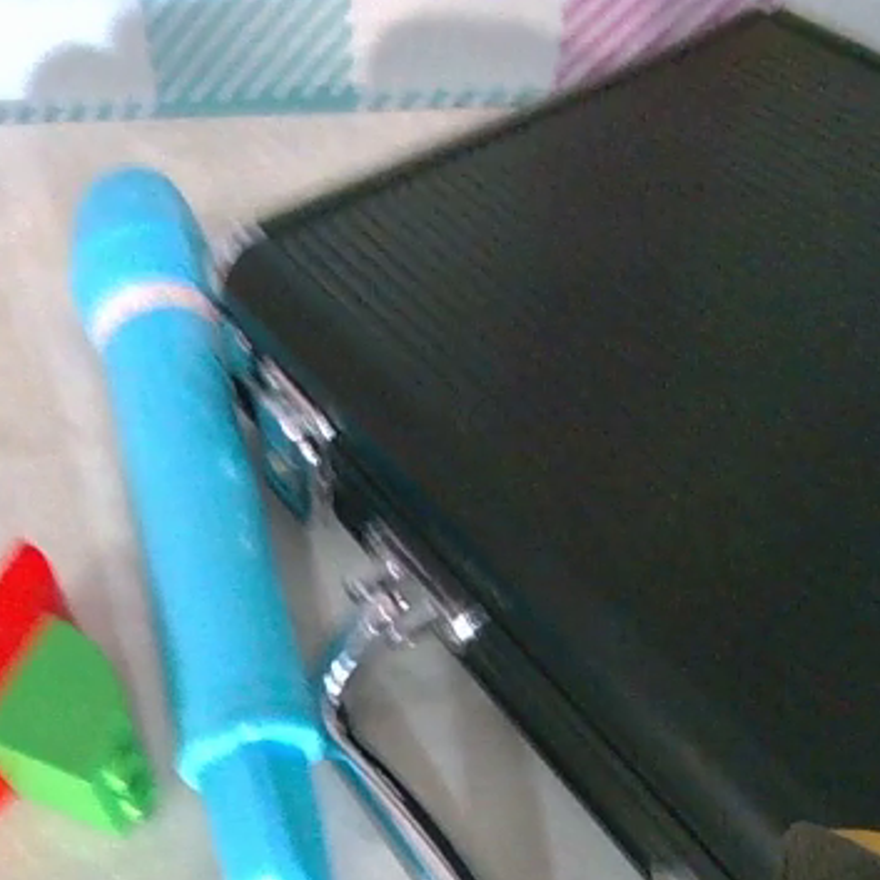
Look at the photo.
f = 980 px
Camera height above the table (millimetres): 214
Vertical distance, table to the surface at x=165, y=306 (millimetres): 38
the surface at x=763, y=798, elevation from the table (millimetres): 61
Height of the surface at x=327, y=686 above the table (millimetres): 15
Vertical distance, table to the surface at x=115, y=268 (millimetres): 40
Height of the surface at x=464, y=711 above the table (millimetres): 0
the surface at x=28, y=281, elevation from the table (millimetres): 0
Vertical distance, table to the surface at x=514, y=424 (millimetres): 65
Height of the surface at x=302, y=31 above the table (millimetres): 17
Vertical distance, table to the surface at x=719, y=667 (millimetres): 65
